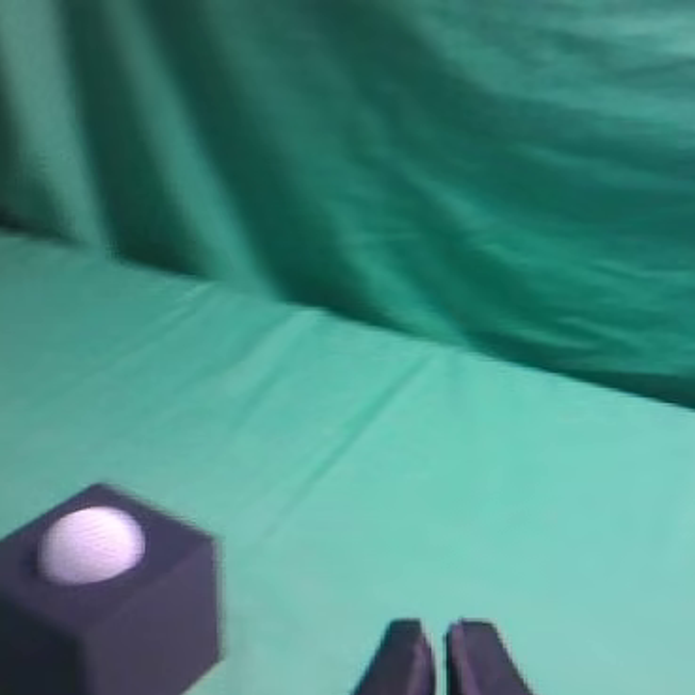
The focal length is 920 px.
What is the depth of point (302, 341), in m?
0.800
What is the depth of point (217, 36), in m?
0.803
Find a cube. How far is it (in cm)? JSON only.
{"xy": [98, 631], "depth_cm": 38.9}
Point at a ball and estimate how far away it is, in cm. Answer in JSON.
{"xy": [91, 543], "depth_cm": 41.3}
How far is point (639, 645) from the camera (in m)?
0.515
